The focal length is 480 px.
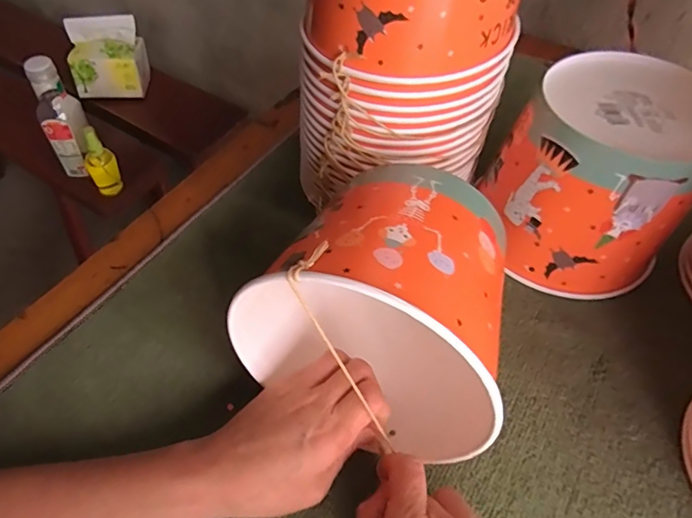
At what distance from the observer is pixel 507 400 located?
0.375m

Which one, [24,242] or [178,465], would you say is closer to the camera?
[178,465]

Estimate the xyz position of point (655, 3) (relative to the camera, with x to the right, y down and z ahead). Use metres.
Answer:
(0.354, -0.300, 0.628)

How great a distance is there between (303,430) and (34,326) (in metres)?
0.266

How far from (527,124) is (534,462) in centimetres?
25.0

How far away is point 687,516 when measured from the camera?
1.124ft

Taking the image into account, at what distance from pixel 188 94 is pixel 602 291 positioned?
2.603ft

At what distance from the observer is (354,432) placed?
0.982ft

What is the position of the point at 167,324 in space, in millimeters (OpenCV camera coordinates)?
(-152, 55, 386)

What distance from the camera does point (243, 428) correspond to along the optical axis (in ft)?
0.987

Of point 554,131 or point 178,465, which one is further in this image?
point 554,131

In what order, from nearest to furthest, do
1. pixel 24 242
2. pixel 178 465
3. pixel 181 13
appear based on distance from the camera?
pixel 178 465 < pixel 181 13 < pixel 24 242

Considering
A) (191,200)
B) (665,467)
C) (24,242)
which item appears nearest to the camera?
(665,467)

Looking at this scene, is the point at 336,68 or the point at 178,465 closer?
the point at 178,465

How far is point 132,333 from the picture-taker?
1.240 ft

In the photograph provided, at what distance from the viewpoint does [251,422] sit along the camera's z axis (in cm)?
30.3

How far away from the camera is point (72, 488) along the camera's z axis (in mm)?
266

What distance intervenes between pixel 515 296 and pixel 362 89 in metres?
0.216

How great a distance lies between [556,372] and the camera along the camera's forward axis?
39.5 centimetres

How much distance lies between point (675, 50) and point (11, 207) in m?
1.505

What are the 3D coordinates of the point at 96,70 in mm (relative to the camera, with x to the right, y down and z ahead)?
(-470, -356, 842)

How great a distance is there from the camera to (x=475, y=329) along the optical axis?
0.843ft

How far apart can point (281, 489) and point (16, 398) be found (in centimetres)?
22.3
